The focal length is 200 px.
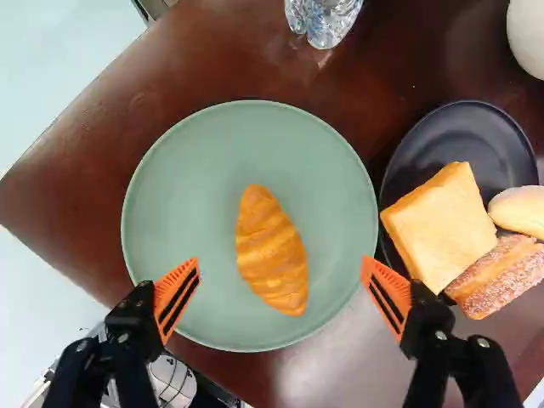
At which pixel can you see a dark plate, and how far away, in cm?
(416, 144), 23.3 cm

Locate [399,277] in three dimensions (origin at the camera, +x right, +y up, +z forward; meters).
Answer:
(0.083, -0.045, 0.141)

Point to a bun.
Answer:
[520,211]

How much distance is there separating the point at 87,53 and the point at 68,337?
115.3 cm

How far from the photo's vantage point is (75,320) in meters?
0.83

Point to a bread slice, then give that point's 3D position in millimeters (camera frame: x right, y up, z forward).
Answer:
(442, 224), at (173, -13, 215)

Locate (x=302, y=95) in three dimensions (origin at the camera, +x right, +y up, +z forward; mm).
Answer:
(24, 123, 212)

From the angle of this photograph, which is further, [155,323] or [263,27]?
[263,27]

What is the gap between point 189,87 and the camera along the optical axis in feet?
0.63

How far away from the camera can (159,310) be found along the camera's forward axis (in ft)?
0.40

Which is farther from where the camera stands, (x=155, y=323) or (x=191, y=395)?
(x=191, y=395)

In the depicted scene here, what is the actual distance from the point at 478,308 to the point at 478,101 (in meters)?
0.24

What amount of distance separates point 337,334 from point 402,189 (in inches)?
7.60

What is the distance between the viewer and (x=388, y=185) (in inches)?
9.12

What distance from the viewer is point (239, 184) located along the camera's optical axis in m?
0.20

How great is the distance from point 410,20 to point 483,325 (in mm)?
423

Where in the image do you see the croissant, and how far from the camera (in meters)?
(270,251), 0.178 meters

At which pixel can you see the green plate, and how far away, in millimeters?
(170, 179), 189 millimeters

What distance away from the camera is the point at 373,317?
25.7cm

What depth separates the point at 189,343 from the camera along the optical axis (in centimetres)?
22.0

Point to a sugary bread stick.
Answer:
(501,276)

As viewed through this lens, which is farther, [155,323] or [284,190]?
[284,190]

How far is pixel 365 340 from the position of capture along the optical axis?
0.851ft
